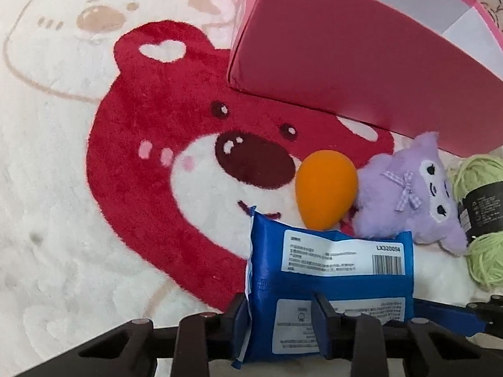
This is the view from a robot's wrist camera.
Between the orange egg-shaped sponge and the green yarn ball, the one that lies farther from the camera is the green yarn ball.
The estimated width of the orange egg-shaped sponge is 1.5 inches.
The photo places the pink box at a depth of 6.4 inches.
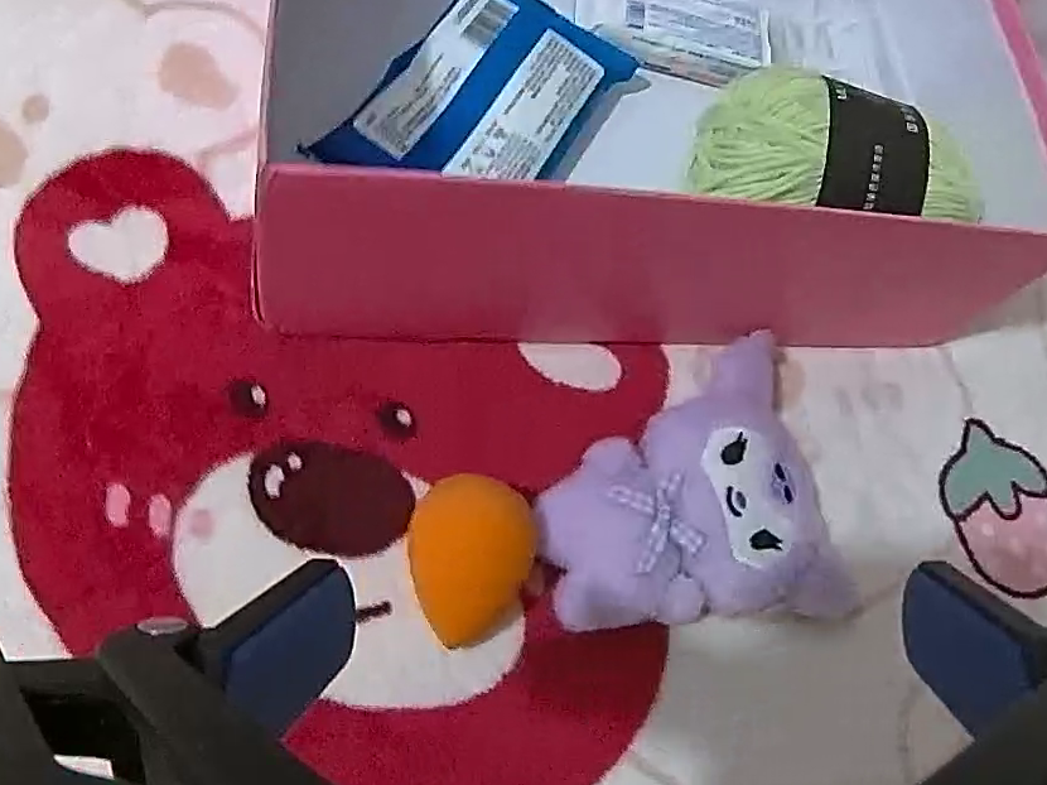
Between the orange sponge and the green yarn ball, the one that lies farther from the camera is the green yarn ball.
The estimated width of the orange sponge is 1.5 inches.
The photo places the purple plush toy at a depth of 11.8 inches.
